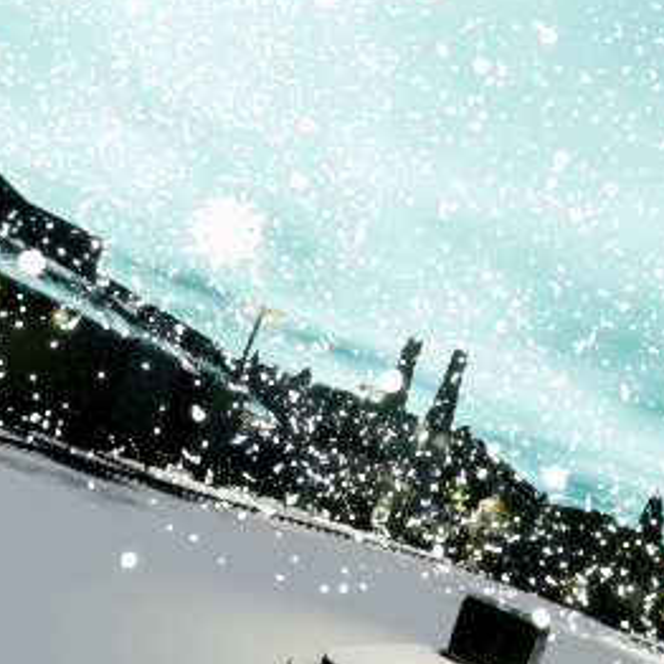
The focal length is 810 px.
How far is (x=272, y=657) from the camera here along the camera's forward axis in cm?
1008

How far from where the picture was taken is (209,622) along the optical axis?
1073 cm

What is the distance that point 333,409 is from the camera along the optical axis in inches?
2814

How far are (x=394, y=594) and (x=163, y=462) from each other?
2268 cm

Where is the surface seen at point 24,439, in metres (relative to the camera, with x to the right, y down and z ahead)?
(-10.05, 3.59, 26.44)

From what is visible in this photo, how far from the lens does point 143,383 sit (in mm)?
26829

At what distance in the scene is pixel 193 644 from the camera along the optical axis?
9.21m

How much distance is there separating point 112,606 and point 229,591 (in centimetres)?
442

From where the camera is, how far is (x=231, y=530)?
25.2m

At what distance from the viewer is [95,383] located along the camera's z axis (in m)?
26.4

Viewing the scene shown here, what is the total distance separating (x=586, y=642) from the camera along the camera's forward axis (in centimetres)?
3186

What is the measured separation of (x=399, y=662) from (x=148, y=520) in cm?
970

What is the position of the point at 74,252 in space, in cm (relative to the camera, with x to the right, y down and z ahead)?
(-1379, -416, 4366)

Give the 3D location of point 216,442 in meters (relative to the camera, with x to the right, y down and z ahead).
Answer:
(-4.49, 4.39, 31.56)

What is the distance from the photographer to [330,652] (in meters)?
10.2
